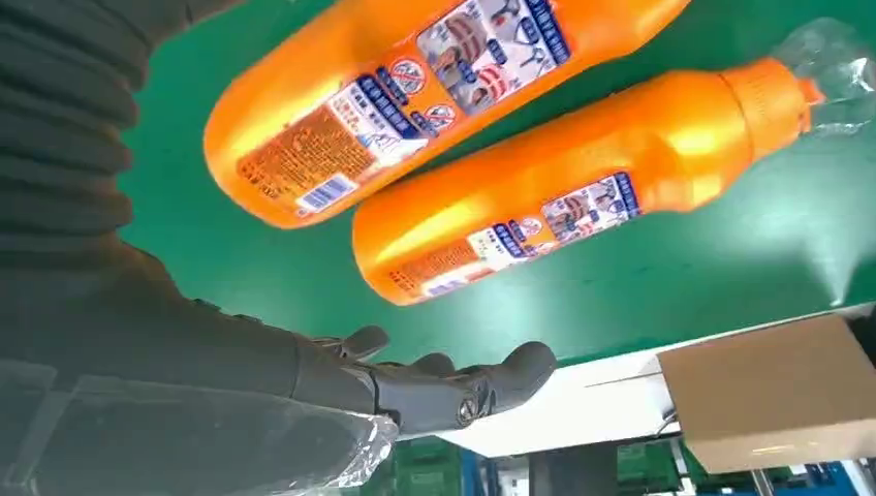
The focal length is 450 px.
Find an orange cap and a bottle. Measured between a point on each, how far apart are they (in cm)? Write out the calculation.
Orange cap: at (777, 95), depth ≈ 22.4 cm
Bottle: at (639, 155), depth ≈ 23.6 cm
Offset across the image ≈ 7.0 cm
Depth offset = 23.6 - 22.4 = 1.2 cm
Straight-line distance = sqrt(offset across the image^2 + depth offset^2) = sqrt(7.0^2 + 1.2^2) = 7.1 cm
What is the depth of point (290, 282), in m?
0.421
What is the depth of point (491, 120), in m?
0.215
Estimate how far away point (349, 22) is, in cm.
18.2
